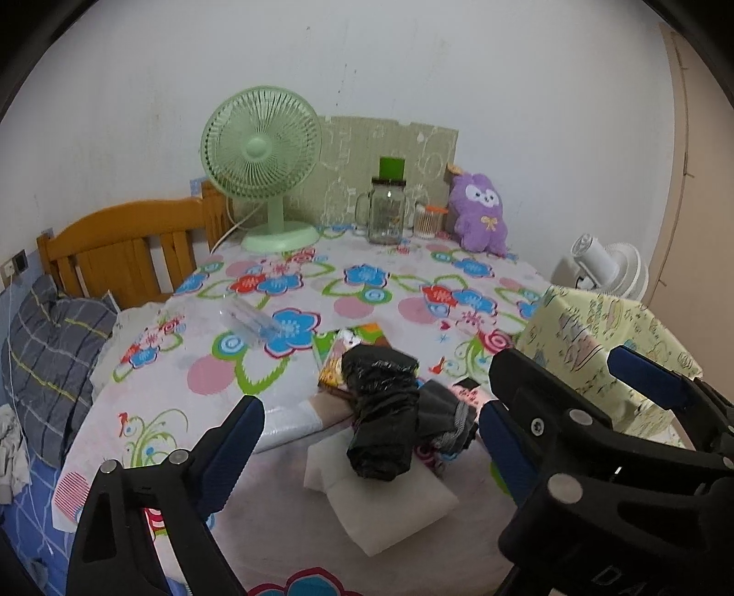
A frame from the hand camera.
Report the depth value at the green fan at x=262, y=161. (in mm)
That's 382 millimeters.

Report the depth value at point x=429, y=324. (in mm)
That's 349 millimeters.

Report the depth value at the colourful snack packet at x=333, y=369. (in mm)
That's 223 millimeters.

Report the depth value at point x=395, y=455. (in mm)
That's 151 millimeters.

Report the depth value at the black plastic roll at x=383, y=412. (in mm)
That's 177 millimeters.

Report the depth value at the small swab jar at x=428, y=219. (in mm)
That's 611 millimeters.

